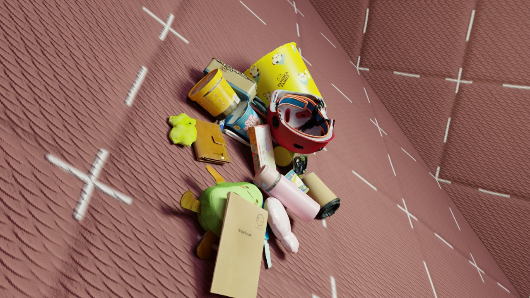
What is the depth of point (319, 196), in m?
1.20
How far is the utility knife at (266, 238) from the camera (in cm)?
98.9
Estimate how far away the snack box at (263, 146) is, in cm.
112.6
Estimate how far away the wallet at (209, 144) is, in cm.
103.1
